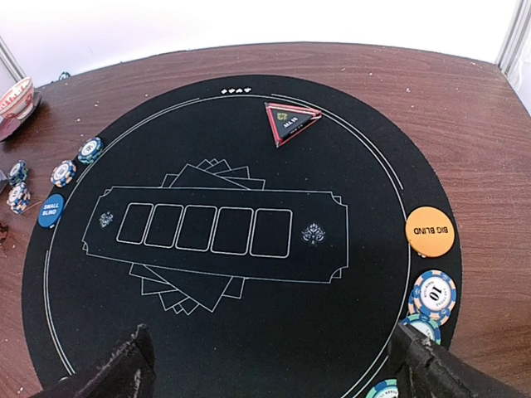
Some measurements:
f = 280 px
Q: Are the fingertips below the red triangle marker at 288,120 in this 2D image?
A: yes
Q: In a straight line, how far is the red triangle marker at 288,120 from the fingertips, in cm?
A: 25.9cm
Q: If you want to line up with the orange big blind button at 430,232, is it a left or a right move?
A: right
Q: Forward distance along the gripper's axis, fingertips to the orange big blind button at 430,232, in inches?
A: 5.0in
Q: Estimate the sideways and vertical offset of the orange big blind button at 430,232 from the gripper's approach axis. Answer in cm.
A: 14.0cm to the right, then 3.1cm down
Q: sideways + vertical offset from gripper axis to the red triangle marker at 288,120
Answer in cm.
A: 1.8cm to the right, then 4.2cm up
